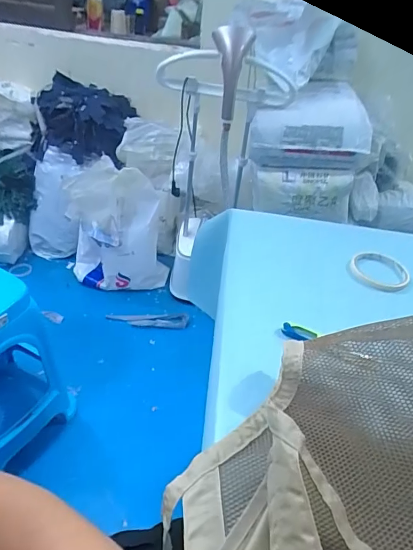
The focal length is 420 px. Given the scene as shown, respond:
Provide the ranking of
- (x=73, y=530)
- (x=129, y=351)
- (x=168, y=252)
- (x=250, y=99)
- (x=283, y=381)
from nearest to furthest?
(x=73, y=530) → (x=283, y=381) → (x=250, y=99) → (x=129, y=351) → (x=168, y=252)

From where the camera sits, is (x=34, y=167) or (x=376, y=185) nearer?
(x=376, y=185)

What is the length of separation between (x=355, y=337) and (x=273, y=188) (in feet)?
3.635

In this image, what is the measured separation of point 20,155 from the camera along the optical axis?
186.5 cm

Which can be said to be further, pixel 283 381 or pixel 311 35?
pixel 311 35

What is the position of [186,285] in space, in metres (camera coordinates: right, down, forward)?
(-0.078, 0.043, 1.626)

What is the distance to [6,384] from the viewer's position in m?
1.309

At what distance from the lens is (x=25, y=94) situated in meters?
1.837

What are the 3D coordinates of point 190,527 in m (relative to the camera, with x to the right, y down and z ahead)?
(-0.012, 0.197, 0.325)

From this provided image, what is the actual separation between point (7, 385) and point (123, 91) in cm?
125.0

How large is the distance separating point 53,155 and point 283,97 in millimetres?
1042

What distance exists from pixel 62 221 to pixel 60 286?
26.9 cm

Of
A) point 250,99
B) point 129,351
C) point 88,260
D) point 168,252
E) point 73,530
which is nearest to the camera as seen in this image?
point 73,530

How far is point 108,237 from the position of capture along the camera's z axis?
1615 mm

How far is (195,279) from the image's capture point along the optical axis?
1575 millimetres

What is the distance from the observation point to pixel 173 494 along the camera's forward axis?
1.177 feet

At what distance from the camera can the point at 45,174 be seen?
1.798 meters

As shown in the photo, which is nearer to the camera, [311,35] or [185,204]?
[311,35]

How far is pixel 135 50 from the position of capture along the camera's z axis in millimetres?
1502

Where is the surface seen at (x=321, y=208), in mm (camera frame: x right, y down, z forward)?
(402, -234, 1454)

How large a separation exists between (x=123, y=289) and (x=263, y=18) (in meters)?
1.129

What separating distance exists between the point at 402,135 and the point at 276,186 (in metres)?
0.591

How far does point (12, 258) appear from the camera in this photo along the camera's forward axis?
1787 mm
